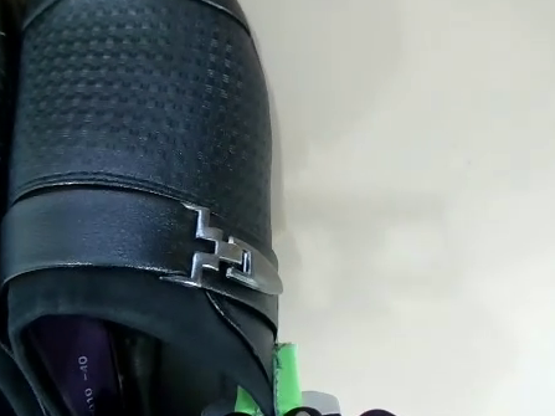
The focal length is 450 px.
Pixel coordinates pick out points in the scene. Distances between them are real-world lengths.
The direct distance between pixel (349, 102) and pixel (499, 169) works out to 0.079 m.
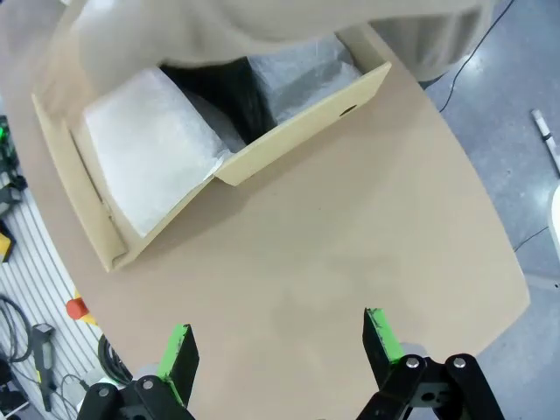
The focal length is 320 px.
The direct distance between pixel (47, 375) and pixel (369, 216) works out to 0.783 m.
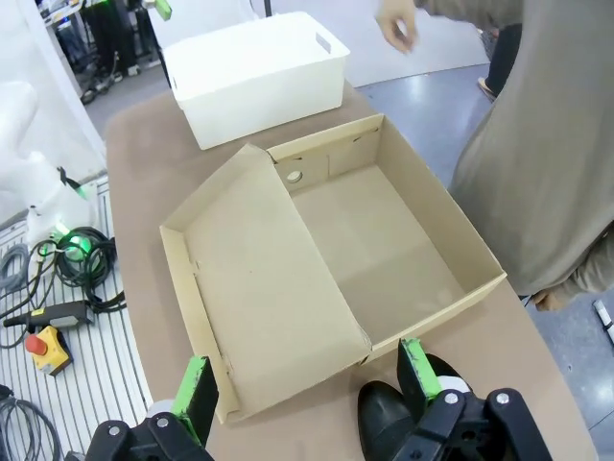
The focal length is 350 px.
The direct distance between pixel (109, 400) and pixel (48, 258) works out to 0.363 m.
